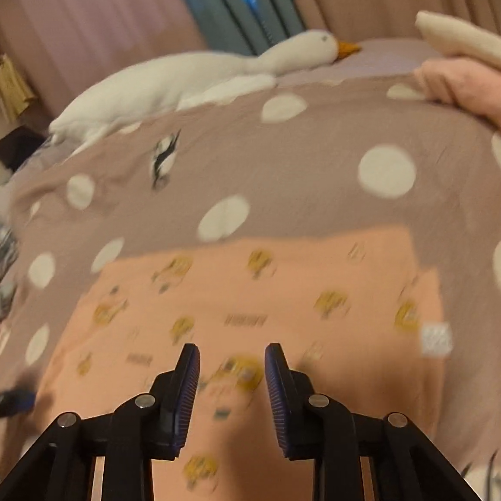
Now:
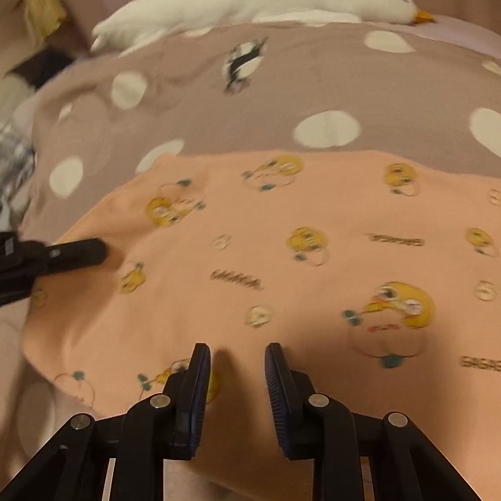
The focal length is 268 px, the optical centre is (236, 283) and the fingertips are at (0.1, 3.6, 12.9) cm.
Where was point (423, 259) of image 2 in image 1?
[267, 334]
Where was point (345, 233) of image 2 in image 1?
[211, 321]
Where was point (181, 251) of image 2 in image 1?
[113, 343]
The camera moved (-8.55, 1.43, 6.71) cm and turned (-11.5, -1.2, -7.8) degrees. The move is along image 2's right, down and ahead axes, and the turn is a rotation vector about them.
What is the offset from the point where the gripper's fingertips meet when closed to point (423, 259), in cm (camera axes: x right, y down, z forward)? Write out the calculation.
In image 1: (267, 334)
Lens distortion: too large to triangulate
Estimated depth ≈ 12.7 cm
Right of the camera ≈ 10.8 cm
Down from the camera ≈ -1.4 cm
Offset = (right, down, depth) - fingertips = (10.8, -1.4, 12.7) - (0.1, 3.6, 12.9) = (10.7, -5.0, -0.2) cm
Is that point where the fingertips would close? no
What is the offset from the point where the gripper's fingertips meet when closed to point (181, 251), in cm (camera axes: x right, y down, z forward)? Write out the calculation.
In image 1: (113, 343)
Lens distortion: too large to triangulate
Estimated depth ≈ 18.5 cm
Right of the camera = (x - centre x) · depth / focal length = (181 - 236) · 18.5 / 268 = -3.8 cm
Down from the camera = (y - centre y) · depth / focal length = (251 - 283) · 18.5 / 268 = -2.2 cm
Offset = (right, down, depth) - fingertips = (-3.8, -2.2, 18.5) - (0.1, 3.6, 12.9) = (-3.9, -5.8, 5.6) cm
Is that point where the fingertips would close? no
